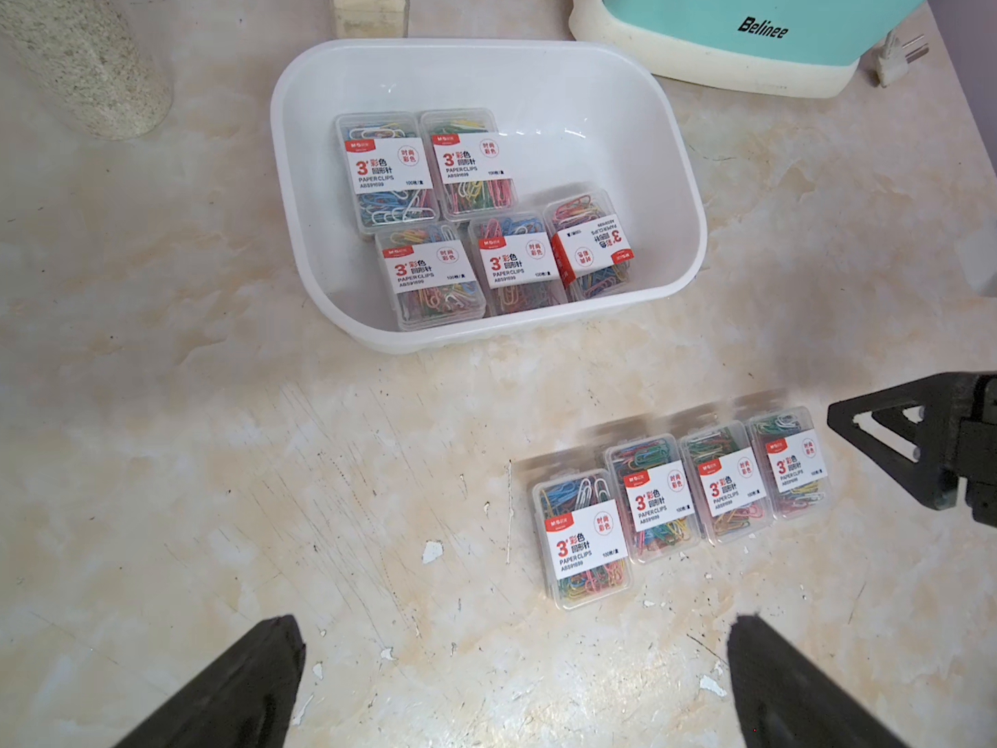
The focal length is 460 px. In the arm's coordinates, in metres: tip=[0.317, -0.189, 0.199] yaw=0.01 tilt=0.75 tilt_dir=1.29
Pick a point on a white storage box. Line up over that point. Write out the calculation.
White storage box: at (662, 131)
Spot straight below the gripper: (421, 561)
Offset right in the image: about 0.146 m
Offset up in the image: about 0.256 m
Image right, in the arm's axes = (cos(yaw), sin(yaw)) = (cos(0.01), sin(0.01)) = (1.000, 0.010)
Image up, in the arm's axes = (-sin(yaw), cos(yaw)) = (-0.010, 1.000)
Move = offset right * image right + offset up * image up = 0.146 * (1.000, 0.010) + 0.256 * (-0.010, 1.000) = (0.143, 0.257) m
Target = tip + move = (0.317, -0.189) + (0.143, 0.257) = (0.460, 0.068) m
Length of the move = sqrt(0.143^2 + 0.257^2) = 0.294 m
Lined up to begin with (within 0.02 m)? 0.294 >= 0.02, so no
